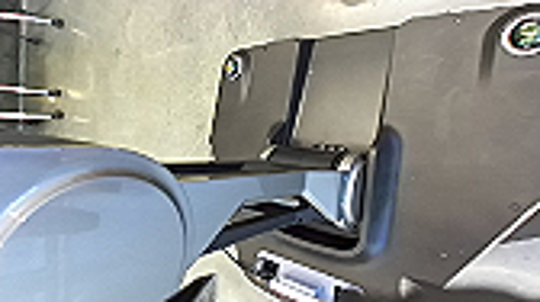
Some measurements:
Would the spot at pixel <345, 287> be more than 8 inches from the camera in this shot?
yep
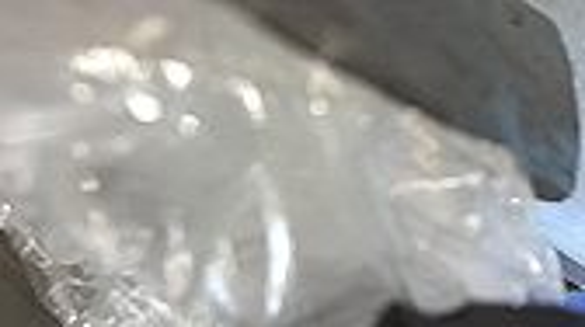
Would the spot at pixel <475, 307> be more than 2 inches from the camera in this shot?
yep
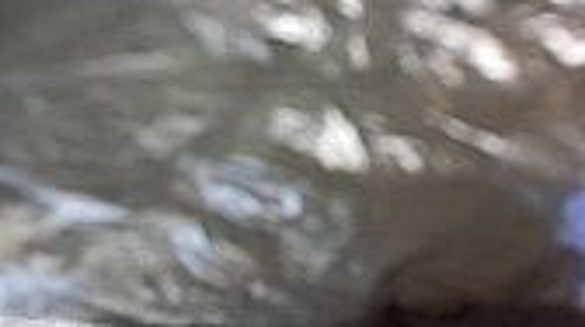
Would the spot at pixel <71, 175> be more than 10 inches from the camera in this shot?
nope
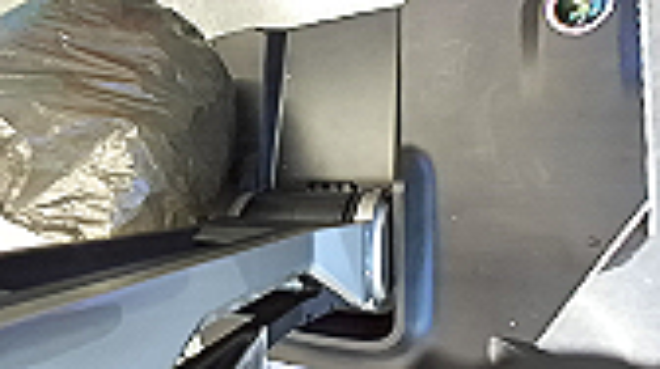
Would the spot at pixel <41, 327> be more than 3 inches from the camera in this shot?
yep
